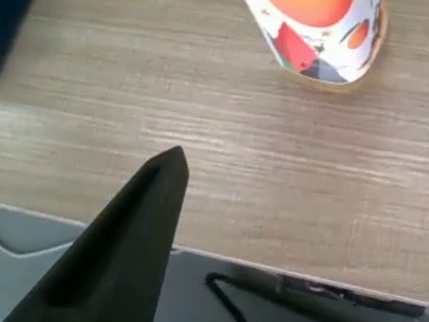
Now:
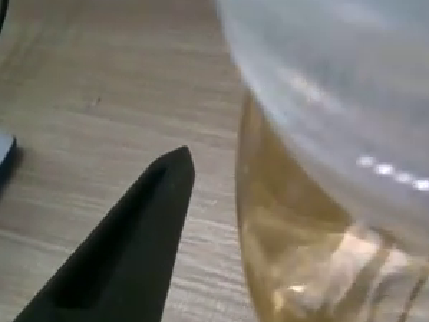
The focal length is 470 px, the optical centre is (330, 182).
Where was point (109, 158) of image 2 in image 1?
out of view
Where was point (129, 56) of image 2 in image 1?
out of view
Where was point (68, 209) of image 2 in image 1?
[83, 1]
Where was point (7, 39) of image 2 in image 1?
out of view
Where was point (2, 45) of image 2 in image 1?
out of view
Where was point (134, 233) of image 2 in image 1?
on the gripper
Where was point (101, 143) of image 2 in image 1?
out of view
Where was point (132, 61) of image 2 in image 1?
out of view
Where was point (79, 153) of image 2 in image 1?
out of view
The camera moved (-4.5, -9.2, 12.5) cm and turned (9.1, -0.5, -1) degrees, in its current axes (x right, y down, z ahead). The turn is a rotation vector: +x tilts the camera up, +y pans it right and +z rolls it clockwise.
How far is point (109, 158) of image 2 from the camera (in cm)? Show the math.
Same point in image 1: out of view, so can't triangulate
Depth: about 23.8 cm
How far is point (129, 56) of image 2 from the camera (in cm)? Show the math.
Same point in image 1: out of view, so can't triangulate
Depth: about 27.0 cm
